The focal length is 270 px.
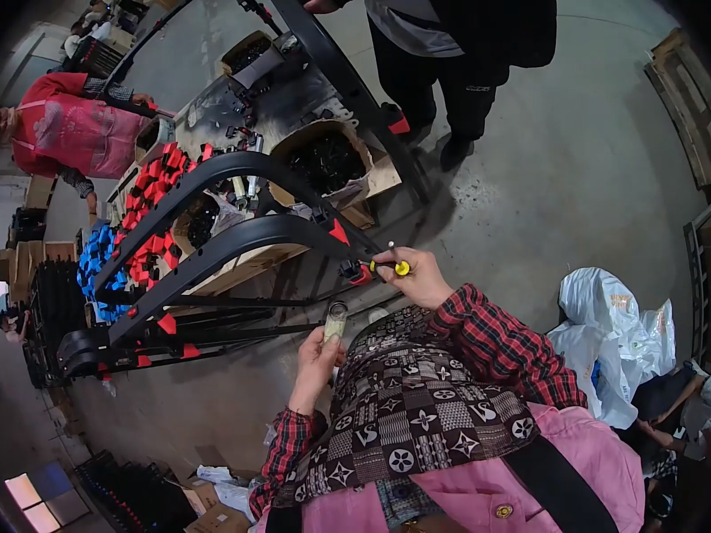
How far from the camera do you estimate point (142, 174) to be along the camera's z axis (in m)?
0.637

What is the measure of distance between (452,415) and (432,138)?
4.211 ft

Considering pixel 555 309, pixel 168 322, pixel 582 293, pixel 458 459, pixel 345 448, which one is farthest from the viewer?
pixel 555 309

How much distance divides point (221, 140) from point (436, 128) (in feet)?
3.276

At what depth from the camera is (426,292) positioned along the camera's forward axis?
0.342m

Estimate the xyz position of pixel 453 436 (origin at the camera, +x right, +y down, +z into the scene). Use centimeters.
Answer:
(7.8, 13.2, 17.4)

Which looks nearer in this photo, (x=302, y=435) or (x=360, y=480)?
(x=360, y=480)

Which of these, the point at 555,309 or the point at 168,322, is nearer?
the point at 168,322

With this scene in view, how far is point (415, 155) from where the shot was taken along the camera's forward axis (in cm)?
121.1

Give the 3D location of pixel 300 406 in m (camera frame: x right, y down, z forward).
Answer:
(-0.080, 0.203, 0.354)

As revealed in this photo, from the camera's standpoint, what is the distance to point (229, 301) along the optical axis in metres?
1.513

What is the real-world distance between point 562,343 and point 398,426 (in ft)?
3.409

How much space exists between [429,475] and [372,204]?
1216 mm

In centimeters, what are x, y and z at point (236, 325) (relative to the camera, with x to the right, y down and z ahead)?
(-72.2, 35.5, 152.9)

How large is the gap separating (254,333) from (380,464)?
1452 mm

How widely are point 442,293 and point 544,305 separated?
1.116m

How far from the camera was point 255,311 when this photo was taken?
57.26 inches

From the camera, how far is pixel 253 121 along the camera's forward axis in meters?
0.581

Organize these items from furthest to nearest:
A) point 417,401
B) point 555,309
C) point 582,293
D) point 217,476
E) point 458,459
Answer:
point 217,476 > point 555,309 > point 582,293 > point 417,401 > point 458,459

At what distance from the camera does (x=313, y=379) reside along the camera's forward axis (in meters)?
0.366

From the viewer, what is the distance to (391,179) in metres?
0.494

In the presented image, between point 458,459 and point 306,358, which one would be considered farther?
point 306,358

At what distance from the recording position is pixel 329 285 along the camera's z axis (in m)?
1.349
